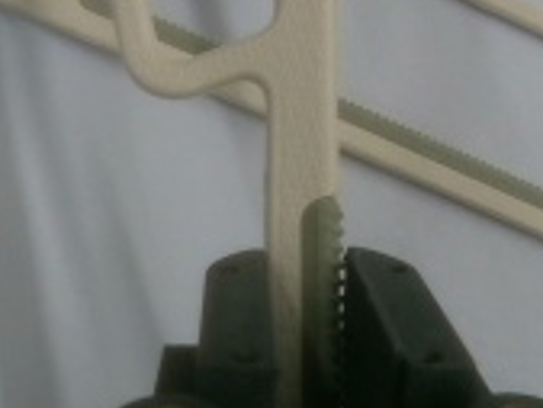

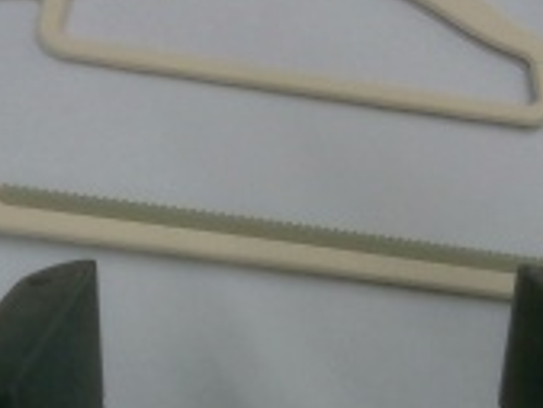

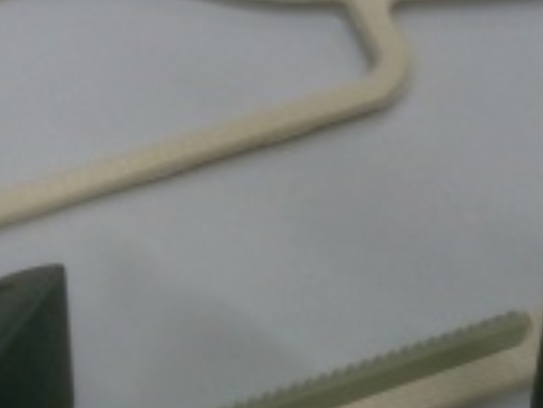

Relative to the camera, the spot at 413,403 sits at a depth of 11 centimetres.
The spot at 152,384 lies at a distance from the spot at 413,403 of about 4 centimetres.
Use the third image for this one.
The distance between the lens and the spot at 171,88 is 14 centimetres.
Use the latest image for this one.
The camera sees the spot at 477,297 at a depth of 12 centimetres.
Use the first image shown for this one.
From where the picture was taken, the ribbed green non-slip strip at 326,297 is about 9 centimetres away.
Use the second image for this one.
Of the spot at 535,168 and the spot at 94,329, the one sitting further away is the spot at 535,168.
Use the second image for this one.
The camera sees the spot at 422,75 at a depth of 22 centimetres.
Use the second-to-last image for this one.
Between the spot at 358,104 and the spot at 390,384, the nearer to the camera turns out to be the spot at 390,384.
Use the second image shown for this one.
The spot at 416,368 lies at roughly 17 centimetres from the camera.
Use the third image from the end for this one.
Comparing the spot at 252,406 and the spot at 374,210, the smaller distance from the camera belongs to the spot at 252,406.
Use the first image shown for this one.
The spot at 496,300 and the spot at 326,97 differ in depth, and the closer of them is the spot at 326,97.
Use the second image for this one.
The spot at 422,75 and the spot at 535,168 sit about 4 centimetres from each other.
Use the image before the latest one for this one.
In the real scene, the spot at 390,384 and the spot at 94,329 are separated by 9 centimetres, point to point.
